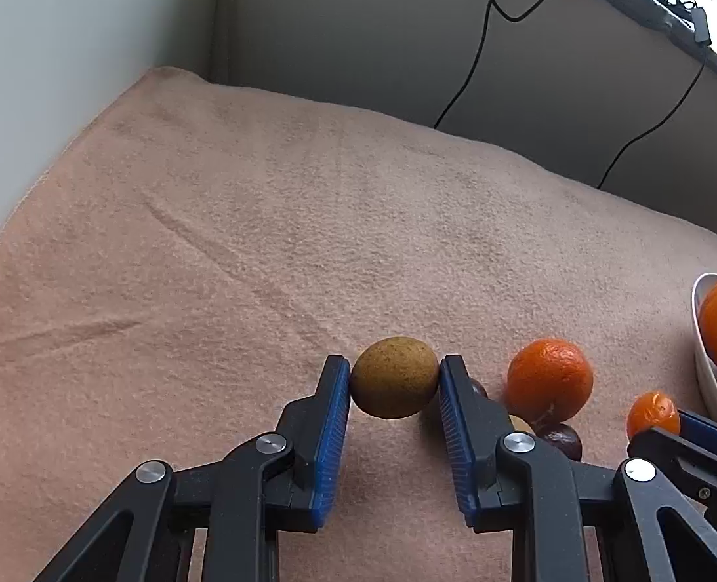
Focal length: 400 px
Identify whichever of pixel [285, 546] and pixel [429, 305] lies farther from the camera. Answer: pixel [429, 305]
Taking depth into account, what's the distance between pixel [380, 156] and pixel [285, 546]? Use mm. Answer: roughly 212 millimetres
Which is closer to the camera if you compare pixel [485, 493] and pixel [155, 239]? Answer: pixel [485, 493]
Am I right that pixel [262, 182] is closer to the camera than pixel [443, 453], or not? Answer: no
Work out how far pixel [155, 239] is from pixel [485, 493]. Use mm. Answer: roughly 161 millimetres
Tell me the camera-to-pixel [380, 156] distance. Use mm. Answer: roughly 238 millimetres
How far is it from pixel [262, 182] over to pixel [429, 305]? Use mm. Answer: roughly 105 millimetres
